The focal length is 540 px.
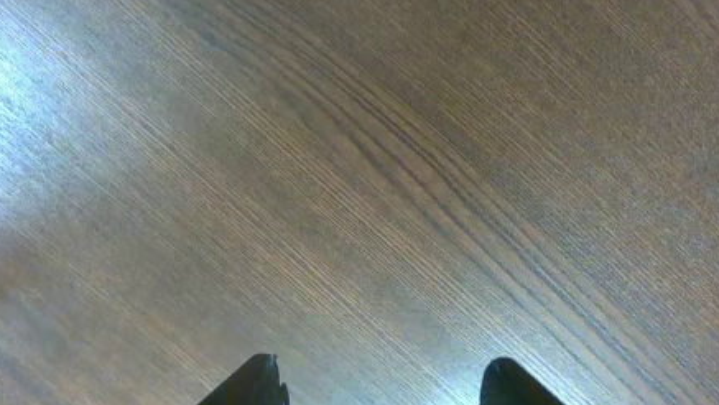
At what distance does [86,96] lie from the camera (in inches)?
12.27

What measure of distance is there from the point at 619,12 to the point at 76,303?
357 millimetres

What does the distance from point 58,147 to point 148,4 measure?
0.10 m

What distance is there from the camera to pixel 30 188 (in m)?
0.33

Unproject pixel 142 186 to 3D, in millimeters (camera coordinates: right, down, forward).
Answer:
(-127, -9, 318)

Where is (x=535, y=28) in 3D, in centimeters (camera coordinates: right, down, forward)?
(9.1, -9.0, 26.9)

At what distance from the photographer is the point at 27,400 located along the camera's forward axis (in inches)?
14.28

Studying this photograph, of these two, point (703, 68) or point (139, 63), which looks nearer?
point (703, 68)

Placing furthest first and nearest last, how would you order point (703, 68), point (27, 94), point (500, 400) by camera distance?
point (27, 94) > point (703, 68) > point (500, 400)

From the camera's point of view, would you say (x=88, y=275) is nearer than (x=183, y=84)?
No

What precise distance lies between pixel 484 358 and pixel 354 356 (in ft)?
0.25

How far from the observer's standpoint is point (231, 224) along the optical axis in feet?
1.03

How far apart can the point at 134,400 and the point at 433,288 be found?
20.7cm

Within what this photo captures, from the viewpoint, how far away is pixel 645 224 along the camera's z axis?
11.04 inches

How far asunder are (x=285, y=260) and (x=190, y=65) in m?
0.12

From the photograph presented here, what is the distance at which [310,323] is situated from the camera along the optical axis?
1.050 feet

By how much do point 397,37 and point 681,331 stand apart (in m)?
0.23

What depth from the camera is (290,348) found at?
1.067ft

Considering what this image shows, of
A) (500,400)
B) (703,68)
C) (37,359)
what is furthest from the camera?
(37,359)

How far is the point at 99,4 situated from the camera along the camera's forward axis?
0.30 meters

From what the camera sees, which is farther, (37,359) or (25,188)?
(37,359)

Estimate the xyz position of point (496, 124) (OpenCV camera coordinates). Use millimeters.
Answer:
(73, -42, 281)

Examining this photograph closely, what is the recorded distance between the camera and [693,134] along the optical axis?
268 mm
